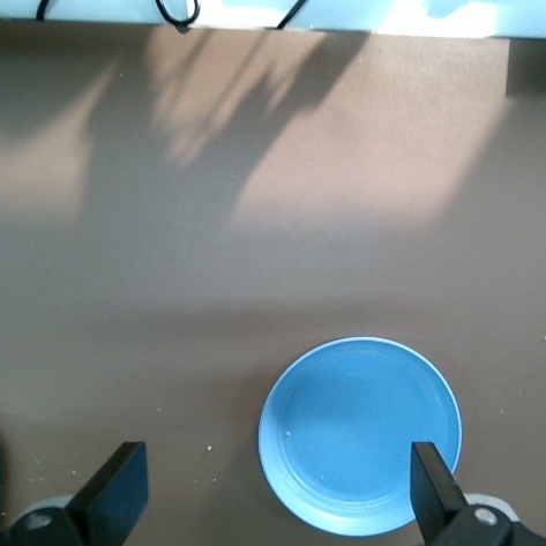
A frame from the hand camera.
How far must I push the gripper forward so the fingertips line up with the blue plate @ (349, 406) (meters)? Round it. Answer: 0.28
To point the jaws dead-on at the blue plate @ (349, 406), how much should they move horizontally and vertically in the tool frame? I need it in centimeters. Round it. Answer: right by 5 / down by 9
